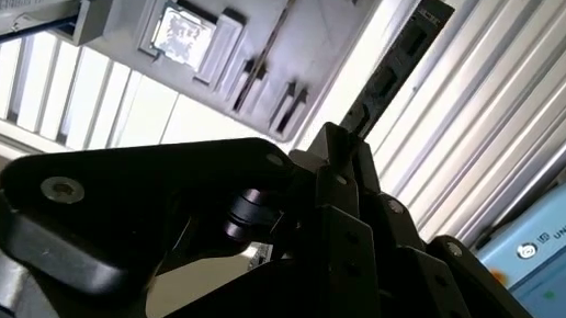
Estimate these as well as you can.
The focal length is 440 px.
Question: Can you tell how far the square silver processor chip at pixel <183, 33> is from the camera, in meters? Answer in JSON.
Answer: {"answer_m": 0.303}

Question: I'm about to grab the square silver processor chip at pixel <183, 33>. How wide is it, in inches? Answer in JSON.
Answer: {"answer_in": 1.4}

